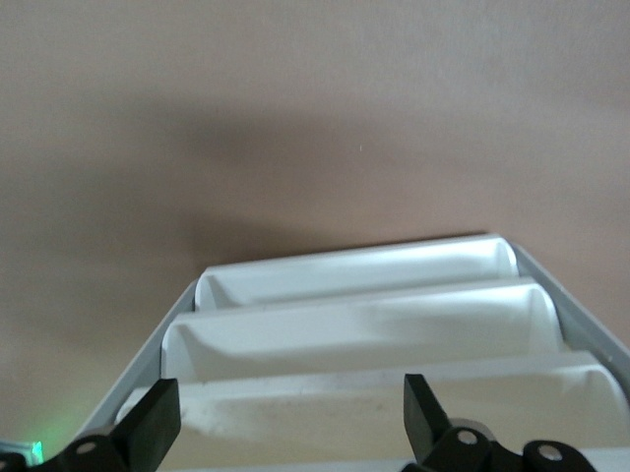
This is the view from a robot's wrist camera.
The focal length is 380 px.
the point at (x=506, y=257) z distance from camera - 289 mm
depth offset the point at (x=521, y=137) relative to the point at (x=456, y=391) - 97 mm
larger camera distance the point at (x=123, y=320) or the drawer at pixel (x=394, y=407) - The point at (x=123, y=320)
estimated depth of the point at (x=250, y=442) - 214 mm
